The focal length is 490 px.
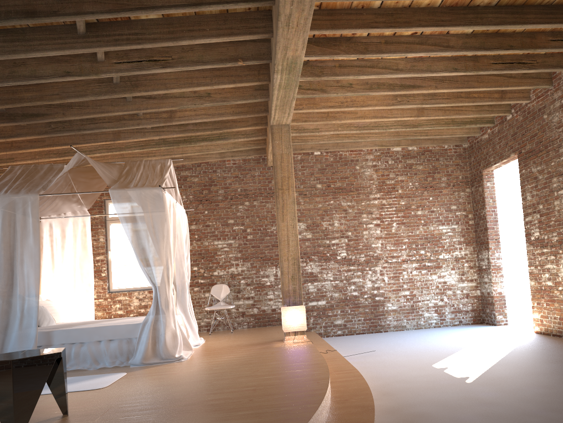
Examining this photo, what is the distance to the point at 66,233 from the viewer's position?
780cm

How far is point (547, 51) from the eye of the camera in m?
6.01

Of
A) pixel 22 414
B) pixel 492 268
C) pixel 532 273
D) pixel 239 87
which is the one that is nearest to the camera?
pixel 22 414

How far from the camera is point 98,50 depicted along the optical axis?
201 inches

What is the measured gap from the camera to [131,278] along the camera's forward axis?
9.48 m

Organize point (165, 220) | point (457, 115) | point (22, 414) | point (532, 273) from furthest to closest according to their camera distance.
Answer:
point (457, 115)
point (532, 273)
point (165, 220)
point (22, 414)

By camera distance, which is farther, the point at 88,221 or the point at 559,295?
the point at 88,221

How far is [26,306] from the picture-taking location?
19.0 feet

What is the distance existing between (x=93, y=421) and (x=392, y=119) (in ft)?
21.4

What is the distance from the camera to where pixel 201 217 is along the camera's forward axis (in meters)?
9.62

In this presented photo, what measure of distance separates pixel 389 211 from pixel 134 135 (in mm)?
5007

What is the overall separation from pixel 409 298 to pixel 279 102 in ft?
16.9

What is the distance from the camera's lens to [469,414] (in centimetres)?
366

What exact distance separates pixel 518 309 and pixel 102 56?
15.1 meters

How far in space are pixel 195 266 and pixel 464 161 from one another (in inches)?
230

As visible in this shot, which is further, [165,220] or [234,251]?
[234,251]

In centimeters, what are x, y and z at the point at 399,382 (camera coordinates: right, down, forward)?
(125, 180, 496)

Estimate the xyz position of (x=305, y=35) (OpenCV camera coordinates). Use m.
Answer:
(0.22, -1.63, 4.73)

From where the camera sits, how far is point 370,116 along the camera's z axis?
26.8 ft

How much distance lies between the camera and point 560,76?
697cm

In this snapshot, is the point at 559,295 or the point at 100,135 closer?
the point at 559,295

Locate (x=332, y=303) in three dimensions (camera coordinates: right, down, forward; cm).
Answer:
(101, 182, 949)

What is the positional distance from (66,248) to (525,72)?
7388 millimetres
